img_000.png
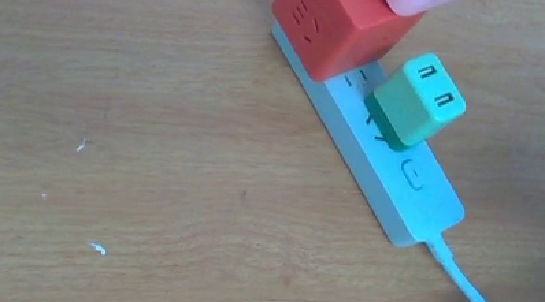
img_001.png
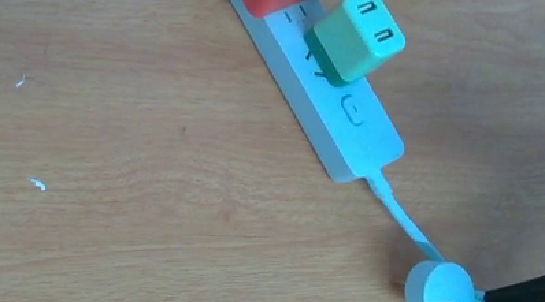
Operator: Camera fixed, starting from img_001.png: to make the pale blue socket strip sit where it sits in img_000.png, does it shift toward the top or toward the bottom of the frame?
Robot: toward the bottom
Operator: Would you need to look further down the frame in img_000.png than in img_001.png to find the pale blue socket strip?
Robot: yes
